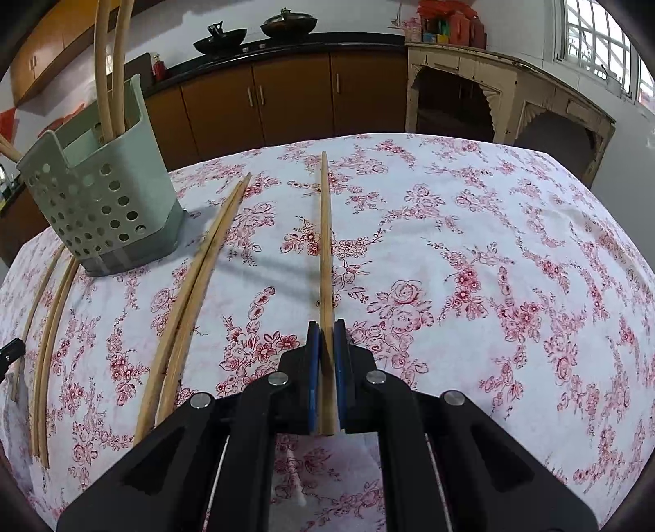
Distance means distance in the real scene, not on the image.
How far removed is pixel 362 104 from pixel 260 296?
1338 mm

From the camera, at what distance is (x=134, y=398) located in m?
0.103

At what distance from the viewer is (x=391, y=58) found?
0.929m

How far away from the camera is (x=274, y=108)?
3.553 feet

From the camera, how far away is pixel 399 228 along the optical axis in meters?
0.183

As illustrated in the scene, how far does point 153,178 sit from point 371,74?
1291 mm

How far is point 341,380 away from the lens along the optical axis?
74 millimetres

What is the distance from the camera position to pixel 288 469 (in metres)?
0.085

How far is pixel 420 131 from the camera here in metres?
1.071

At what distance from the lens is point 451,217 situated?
190 mm

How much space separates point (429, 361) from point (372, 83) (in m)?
1.366

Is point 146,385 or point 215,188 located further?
point 215,188

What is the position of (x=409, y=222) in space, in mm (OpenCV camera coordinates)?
(64, -34, 188)

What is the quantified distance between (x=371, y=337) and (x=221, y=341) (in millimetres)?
83

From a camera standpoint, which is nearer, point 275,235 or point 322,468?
point 322,468

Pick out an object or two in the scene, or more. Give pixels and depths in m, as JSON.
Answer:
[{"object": "pale wooden sideboard", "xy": [504, 94], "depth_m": 0.454}]

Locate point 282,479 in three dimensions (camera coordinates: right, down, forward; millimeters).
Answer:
(-20, 96, 82)

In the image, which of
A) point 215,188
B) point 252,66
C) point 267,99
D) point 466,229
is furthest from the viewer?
point 267,99
